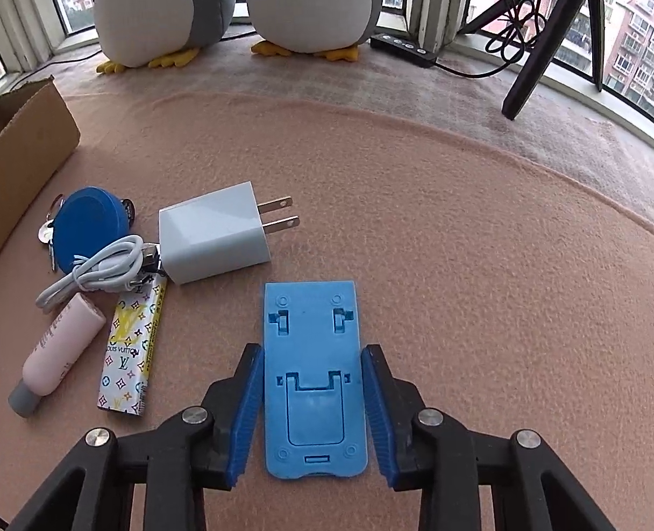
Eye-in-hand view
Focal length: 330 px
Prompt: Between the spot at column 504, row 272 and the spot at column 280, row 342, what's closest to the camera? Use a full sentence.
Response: Measured from the camera, the closer of the spot at column 504, row 272 and the spot at column 280, row 342 is the spot at column 280, row 342.

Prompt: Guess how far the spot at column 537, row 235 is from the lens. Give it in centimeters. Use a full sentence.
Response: The distance between the lens and the spot at column 537, row 235 is 16.4 cm.

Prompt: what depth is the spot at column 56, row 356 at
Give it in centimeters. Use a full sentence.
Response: Looking through the camera, the spot at column 56, row 356 is about 10.8 cm away.

